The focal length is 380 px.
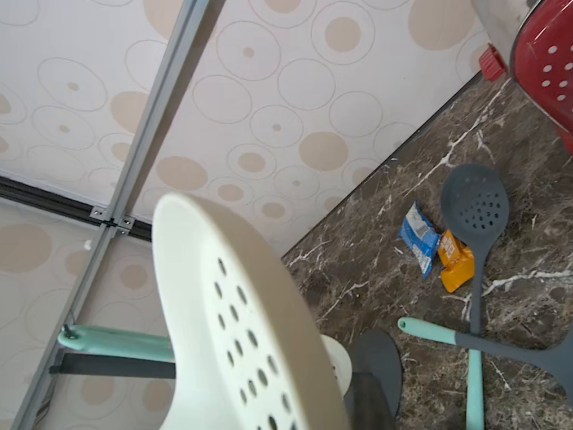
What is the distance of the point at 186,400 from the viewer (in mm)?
150

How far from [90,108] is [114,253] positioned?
0.350 metres

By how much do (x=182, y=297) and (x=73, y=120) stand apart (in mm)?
746

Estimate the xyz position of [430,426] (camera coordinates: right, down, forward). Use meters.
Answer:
(0.182, 0.244, 0.469)

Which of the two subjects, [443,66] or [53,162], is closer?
[443,66]

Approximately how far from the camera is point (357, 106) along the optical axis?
2.268ft

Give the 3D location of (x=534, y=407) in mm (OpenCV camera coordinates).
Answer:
(250, 179, 361)

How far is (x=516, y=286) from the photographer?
0.411 metres

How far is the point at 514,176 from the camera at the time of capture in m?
0.452

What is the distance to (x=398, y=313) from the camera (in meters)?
0.579

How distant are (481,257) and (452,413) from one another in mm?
176

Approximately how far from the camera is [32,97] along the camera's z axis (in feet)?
2.407

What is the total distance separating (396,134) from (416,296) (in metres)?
0.320

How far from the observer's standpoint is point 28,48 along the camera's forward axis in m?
0.655

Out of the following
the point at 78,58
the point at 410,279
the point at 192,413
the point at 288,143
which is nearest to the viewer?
the point at 192,413

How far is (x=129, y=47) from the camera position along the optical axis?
0.637m

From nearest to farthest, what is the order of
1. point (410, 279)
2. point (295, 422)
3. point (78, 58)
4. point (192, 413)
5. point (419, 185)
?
point (295, 422)
point (192, 413)
point (410, 279)
point (419, 185)
point (78, 58)

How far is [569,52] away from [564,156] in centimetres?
17.0

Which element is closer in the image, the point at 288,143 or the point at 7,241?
the point at 288,143

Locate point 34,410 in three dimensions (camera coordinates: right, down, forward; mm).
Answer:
(-426, 310, 757)

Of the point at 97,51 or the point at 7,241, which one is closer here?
the point at 97,51

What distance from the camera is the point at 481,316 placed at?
0.436m

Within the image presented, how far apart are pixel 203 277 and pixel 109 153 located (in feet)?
2.558
